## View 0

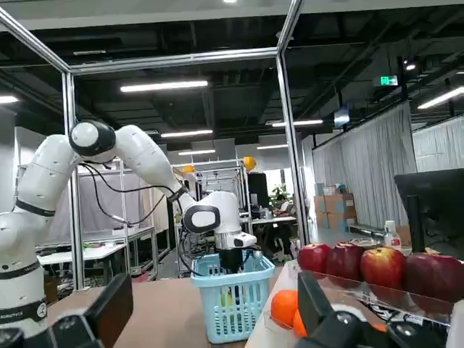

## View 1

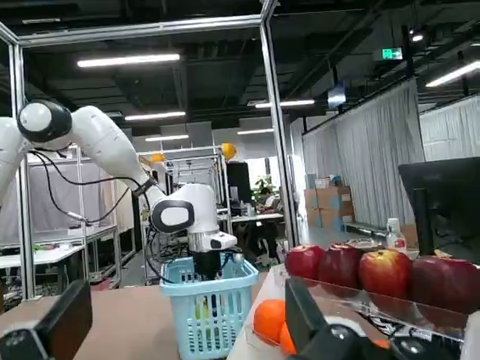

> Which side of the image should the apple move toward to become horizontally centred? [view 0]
left
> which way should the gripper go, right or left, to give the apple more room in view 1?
left
